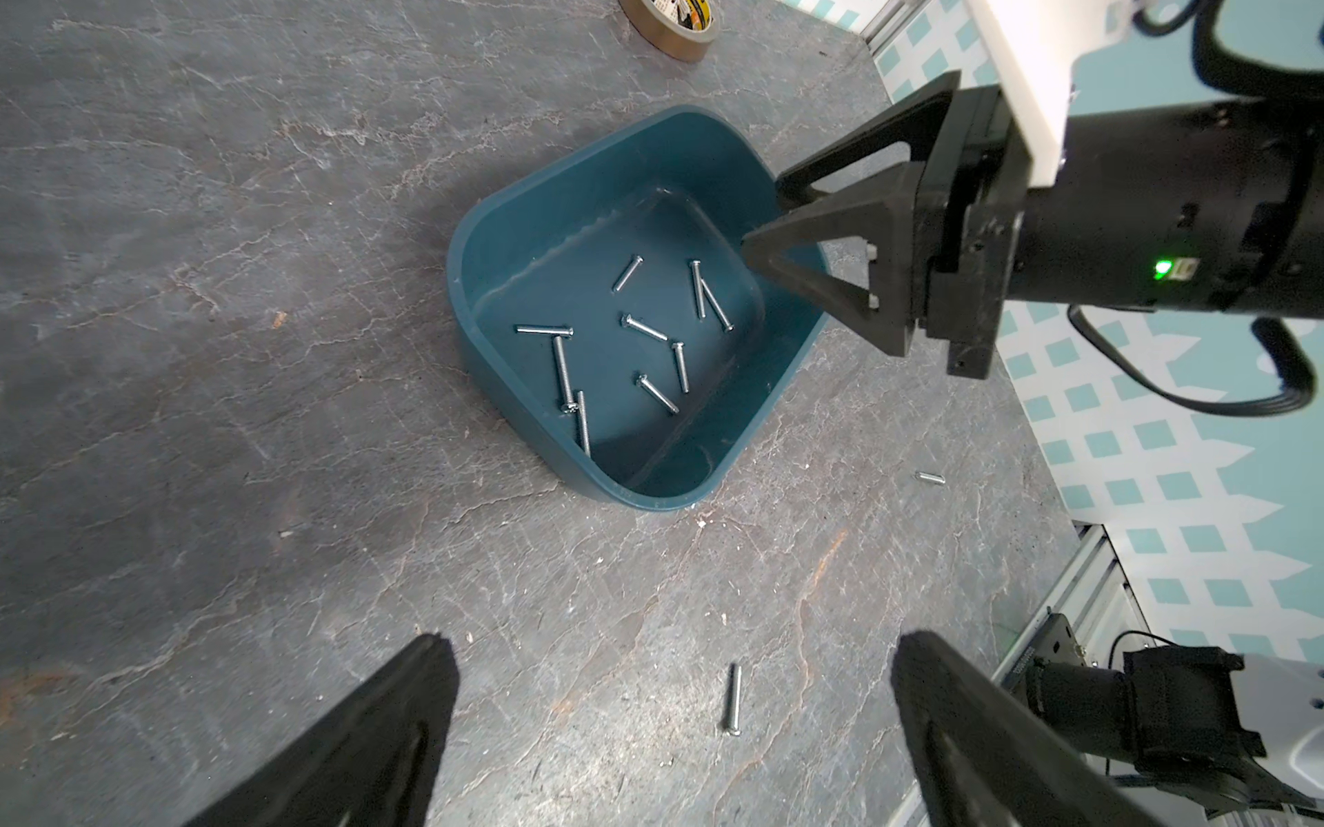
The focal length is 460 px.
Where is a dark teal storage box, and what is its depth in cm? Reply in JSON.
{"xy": [664, 194], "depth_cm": 35.0}
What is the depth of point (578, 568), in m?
0.247
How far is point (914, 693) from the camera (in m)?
0.091
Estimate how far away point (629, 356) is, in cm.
29.7
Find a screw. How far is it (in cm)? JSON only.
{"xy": [641, 380], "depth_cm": 29.2}
